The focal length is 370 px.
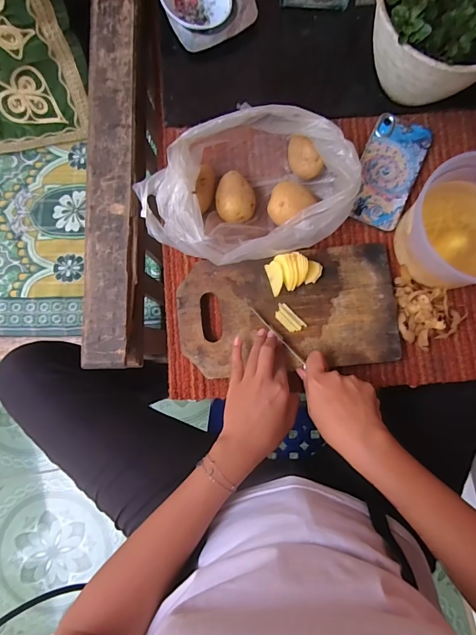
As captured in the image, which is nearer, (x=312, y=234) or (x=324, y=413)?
(x=324, y=413)

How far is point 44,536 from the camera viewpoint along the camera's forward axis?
0.966 m

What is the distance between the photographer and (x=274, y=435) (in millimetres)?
391

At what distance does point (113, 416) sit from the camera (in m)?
0.466

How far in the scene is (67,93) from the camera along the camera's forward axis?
65.9 cm

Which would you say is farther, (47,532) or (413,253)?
(47,532)

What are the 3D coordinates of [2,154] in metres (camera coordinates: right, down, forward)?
(-0.477, -0.331, 0.760)

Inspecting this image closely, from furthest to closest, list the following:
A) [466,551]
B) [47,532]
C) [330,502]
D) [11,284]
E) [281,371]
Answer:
[47,532] → [11,284] → [281,371] → [330,502] → [466,551]

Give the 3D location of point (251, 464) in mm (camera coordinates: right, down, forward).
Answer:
(14, 151, 377)

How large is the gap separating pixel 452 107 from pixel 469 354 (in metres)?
0.341

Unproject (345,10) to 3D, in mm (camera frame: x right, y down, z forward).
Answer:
(149, -425, 508)

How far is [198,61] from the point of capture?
0.530 m

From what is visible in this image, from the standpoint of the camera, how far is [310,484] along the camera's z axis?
38.3cm

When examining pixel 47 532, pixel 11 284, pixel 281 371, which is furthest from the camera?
pixel 47 532

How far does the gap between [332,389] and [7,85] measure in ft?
2.371

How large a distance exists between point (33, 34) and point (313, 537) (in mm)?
777

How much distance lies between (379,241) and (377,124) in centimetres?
16.1

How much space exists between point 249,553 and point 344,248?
0.358 m

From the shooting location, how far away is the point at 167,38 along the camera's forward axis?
1.699ft

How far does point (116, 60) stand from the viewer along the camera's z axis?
19.11 inches

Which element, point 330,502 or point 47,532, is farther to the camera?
point 47,532

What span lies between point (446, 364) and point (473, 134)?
0.323 meters

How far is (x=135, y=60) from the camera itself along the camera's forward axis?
489 millimetres
